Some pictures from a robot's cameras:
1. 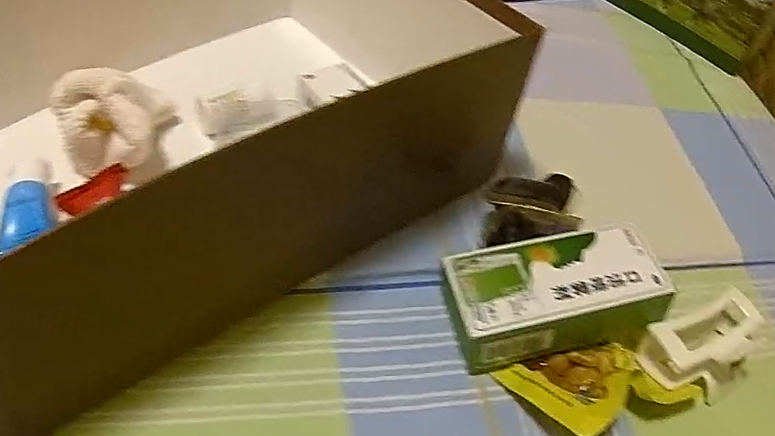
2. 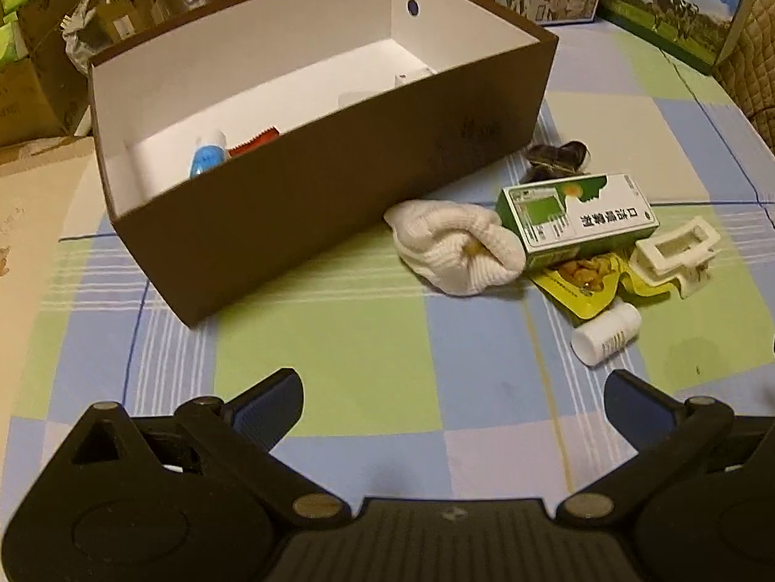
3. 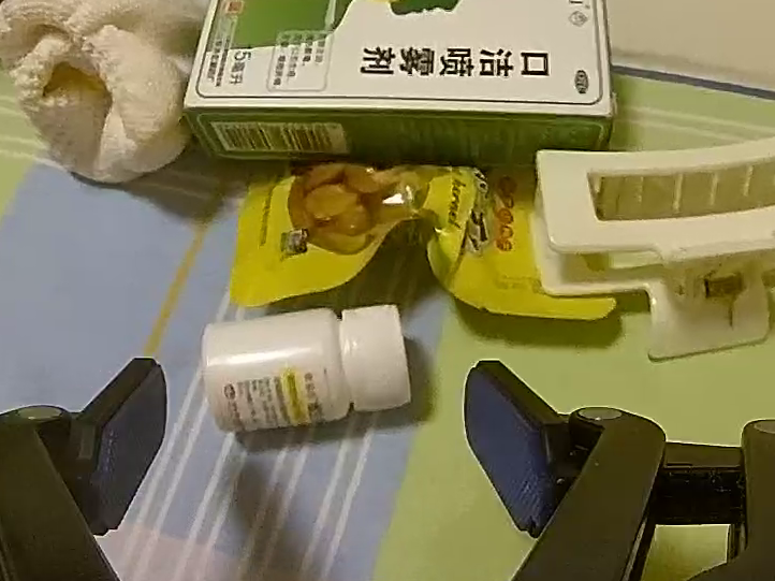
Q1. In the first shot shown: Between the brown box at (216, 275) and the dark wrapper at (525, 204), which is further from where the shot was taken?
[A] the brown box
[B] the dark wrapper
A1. [B]

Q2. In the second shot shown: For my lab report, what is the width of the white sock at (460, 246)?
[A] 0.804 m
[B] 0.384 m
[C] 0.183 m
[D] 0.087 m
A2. [D]

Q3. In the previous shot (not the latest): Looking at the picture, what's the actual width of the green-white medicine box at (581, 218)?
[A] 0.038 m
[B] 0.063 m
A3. [B]

